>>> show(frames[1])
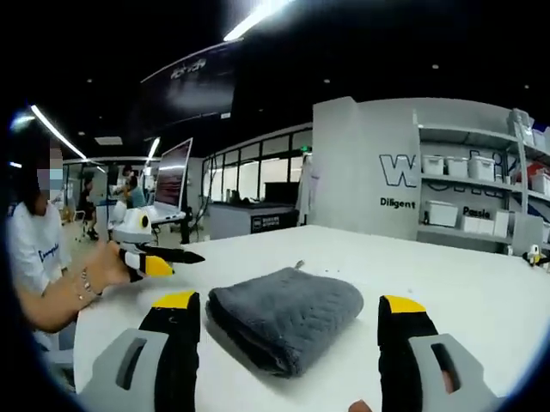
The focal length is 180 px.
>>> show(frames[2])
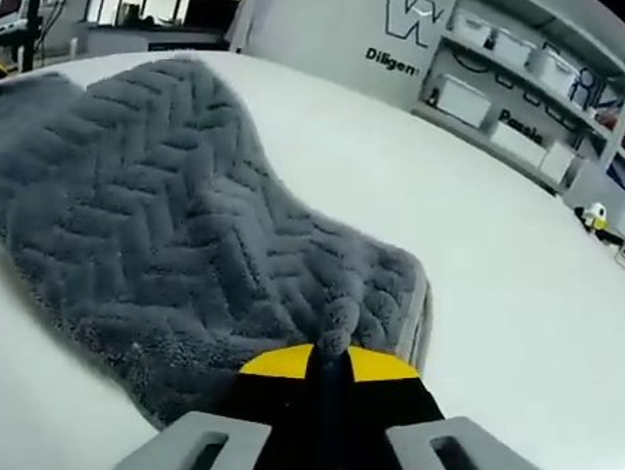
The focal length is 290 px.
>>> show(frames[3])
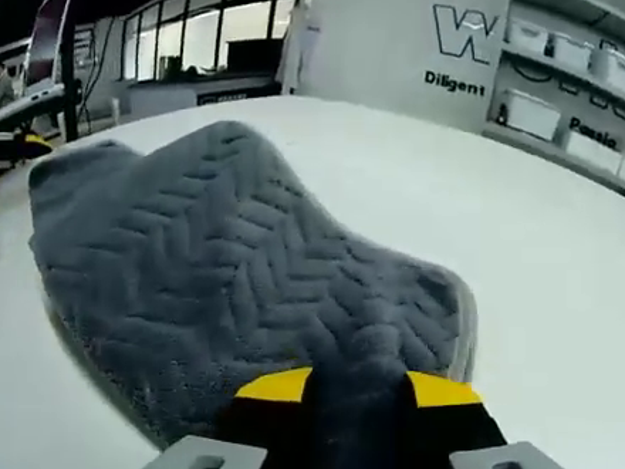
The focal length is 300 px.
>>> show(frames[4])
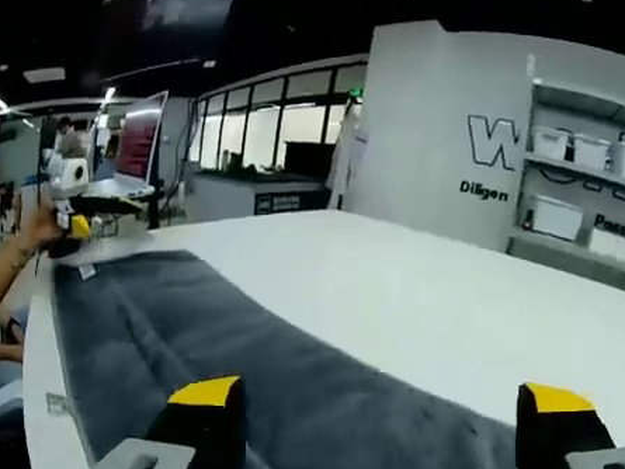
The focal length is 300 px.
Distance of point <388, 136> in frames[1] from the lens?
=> 217 centimeters
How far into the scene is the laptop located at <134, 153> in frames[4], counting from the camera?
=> 71 centimeters
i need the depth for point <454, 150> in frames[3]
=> 53 centimeters
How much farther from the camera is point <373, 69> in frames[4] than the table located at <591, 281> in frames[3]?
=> 255 centimeters
